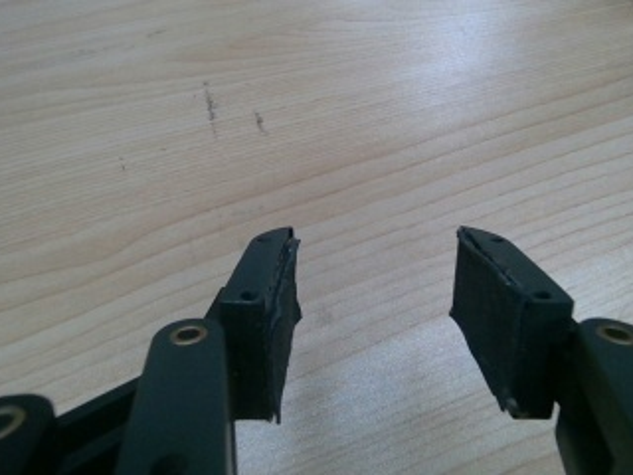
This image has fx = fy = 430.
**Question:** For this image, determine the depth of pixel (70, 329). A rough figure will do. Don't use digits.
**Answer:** Fifteen centimetres.

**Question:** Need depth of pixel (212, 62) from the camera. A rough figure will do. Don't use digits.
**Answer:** Twenty-three centimetres.

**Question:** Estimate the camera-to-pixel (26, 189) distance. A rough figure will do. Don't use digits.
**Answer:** Nineteen centimetres.

